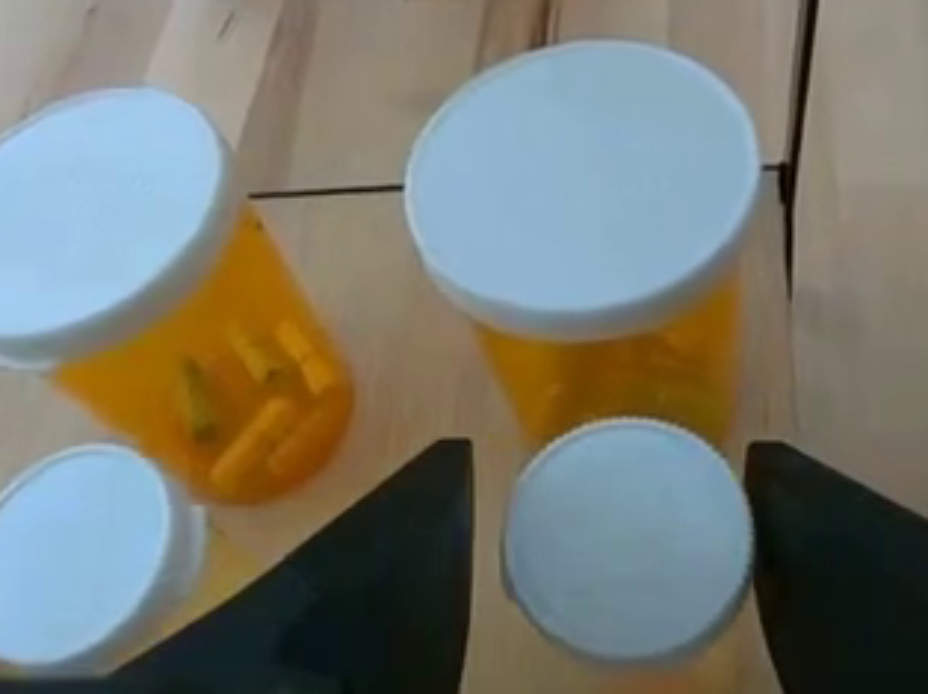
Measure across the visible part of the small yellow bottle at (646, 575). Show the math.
Actual span ≈ 2.5 cm
Edge pixels: (503, 575), (752, 575)
Span in the image = 752 - 503 = 249 px
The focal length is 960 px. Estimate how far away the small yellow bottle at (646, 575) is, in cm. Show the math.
Distance from the camera = focal length · actual span / span in the image = 960 · 2.5 / 249 = 9.6 cm
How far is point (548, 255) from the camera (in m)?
0.115
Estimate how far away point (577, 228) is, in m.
0.116
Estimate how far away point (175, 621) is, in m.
0.109
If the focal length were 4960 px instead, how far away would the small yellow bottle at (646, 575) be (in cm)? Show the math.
Distance from the camera = focal length · actual span / span in the image = 4960 · 2.5 / 249 = 49.8 cm
